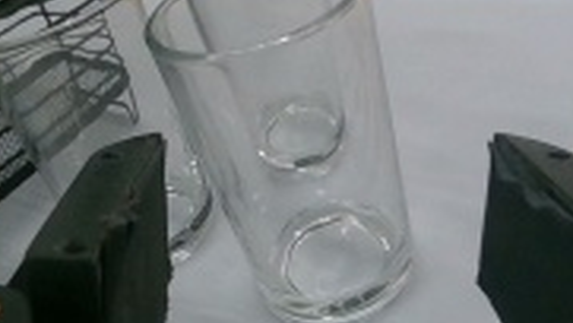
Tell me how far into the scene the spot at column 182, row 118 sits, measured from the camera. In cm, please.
19.3 cm, roughly.
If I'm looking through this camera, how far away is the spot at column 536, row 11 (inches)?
Depth: 14.0 in.
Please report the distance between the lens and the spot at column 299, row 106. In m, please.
0.177 m, roughly.
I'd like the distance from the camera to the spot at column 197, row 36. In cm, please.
About 21.2 cm from the camera.
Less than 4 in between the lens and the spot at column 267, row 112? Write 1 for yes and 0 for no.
0
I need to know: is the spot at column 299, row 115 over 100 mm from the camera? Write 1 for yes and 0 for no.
1
